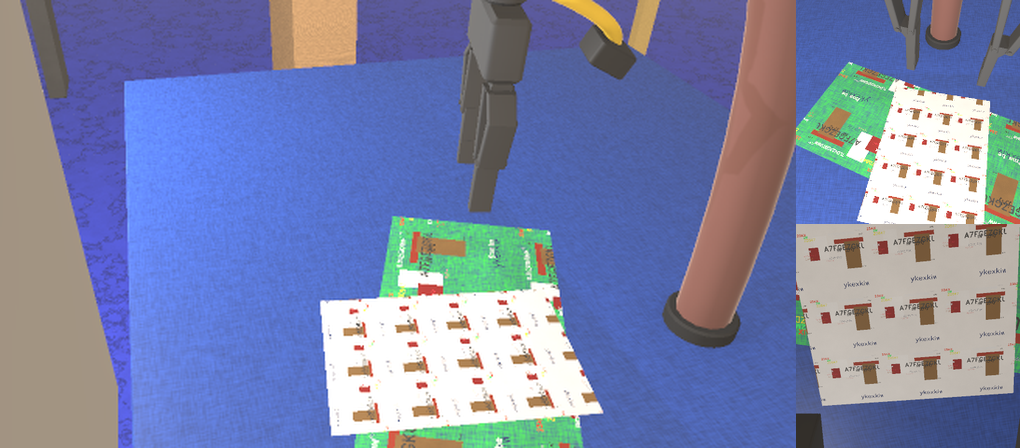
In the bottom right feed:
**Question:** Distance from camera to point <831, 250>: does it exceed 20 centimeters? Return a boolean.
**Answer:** True

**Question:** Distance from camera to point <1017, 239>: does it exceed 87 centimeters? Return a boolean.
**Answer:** False

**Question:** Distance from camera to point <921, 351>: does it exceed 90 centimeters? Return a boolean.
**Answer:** False

